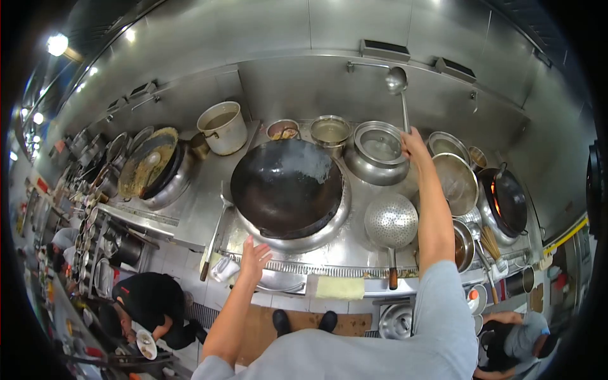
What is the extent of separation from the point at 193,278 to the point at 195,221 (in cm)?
105.4

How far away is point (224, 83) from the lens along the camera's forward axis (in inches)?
40.67

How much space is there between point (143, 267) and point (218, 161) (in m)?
1.811

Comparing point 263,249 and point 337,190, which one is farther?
point 337,190

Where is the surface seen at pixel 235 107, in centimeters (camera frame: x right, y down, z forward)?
(-45.1, -52.6, 109.0)

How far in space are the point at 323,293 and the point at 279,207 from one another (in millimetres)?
393

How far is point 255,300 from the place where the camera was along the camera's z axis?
1398 millimetres

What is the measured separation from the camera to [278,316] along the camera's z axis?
1289 mm

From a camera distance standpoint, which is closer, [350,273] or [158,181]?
[350,273]

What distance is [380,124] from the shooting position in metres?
1.010

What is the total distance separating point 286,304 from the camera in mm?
1349

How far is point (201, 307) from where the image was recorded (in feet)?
4.582

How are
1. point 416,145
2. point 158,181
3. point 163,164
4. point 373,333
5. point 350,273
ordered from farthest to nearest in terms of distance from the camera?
point 373,333, point 163,164, point 158,181, point 350,273, point 416,145

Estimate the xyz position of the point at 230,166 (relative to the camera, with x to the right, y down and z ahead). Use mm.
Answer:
(-439, -136, 1056)

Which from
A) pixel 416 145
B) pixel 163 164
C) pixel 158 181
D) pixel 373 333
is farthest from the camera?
pixel 373 333

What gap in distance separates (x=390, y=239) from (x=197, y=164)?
1.220 m

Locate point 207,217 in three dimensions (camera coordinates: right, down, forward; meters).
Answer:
(-0.493, 0.136, 0.874)

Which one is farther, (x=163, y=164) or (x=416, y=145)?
(x=163, y=164)

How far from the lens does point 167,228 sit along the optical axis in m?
0.885

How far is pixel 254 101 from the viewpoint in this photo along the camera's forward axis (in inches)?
46.98

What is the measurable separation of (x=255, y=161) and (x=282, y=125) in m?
0.434

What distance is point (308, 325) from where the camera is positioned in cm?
126.6

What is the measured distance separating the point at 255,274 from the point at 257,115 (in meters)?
1.126
